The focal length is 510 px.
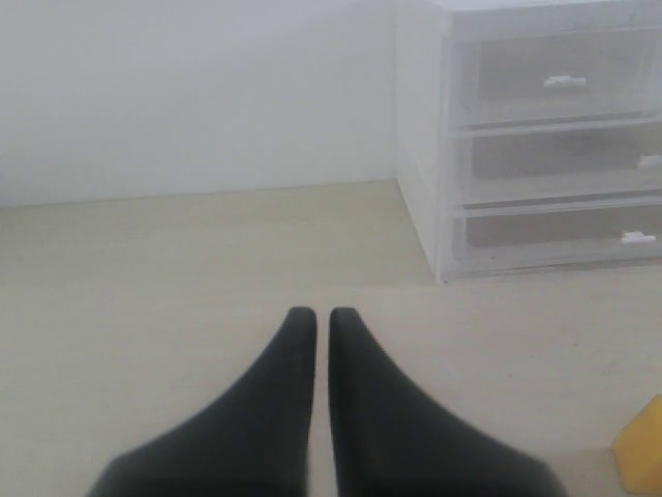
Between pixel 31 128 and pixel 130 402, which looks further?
pixel 31 128

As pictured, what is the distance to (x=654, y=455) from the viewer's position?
11.90 inches

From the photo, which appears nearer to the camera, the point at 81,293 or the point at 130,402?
the point at 130,402

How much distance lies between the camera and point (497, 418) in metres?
0.360

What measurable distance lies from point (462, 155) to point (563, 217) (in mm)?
118

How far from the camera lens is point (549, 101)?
0.420m

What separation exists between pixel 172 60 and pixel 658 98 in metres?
0.499

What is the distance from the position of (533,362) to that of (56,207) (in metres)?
0.632

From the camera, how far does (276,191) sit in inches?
27.62

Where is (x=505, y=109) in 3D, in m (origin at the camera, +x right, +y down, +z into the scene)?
(0.145, -0.096, 0.422)

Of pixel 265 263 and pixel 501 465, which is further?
pixel 265 263

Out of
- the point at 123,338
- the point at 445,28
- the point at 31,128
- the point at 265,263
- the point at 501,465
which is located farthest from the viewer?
the point at 31,128

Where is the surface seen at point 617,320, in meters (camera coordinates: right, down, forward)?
(0.245, 0.081, 0.438)

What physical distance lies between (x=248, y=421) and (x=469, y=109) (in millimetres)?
392

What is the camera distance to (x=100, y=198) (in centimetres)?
69.8

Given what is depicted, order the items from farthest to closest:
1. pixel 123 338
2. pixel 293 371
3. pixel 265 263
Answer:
pixel 265 263, pixel 123 338, pixel 293 371

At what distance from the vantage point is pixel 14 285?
54.5cm

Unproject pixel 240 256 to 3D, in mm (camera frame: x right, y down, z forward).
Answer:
(-98, 34, 562)

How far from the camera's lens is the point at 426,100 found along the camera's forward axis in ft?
1.532

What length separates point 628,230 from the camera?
1.581ft

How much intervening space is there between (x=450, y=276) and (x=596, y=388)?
159 millimetres

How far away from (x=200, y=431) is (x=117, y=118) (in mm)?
645

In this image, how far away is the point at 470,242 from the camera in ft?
1.584
